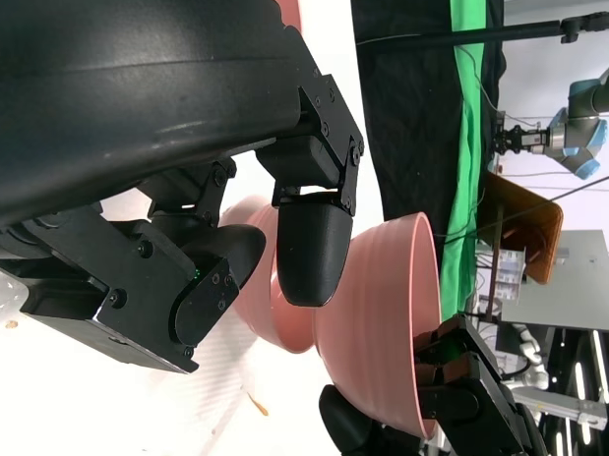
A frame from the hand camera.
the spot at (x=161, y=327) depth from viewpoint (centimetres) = 9.5
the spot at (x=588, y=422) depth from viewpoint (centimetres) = 225.9
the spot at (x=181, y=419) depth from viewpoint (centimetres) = 25.7
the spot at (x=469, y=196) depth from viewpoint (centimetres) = 93.6
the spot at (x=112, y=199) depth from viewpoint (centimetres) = 20.1
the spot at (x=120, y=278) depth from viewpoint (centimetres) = 8.3
